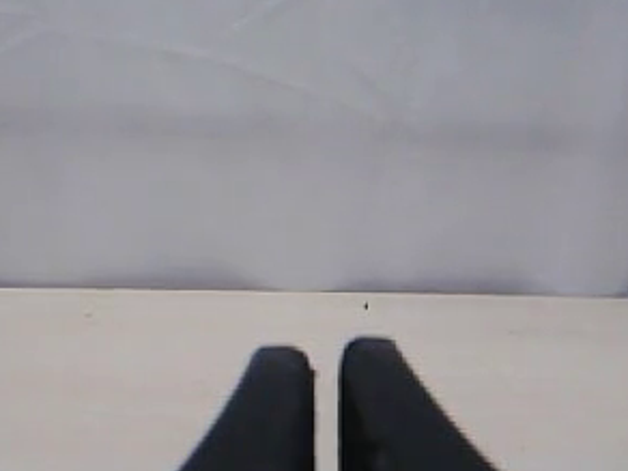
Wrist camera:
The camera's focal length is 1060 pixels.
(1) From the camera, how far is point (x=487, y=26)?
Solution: 27.2 inches
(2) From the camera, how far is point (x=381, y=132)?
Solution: 28.1 inches
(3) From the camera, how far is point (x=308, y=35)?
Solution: 26.7 inches
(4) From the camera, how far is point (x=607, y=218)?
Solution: 30.1 inches
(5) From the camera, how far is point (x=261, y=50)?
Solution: 26.7 inches
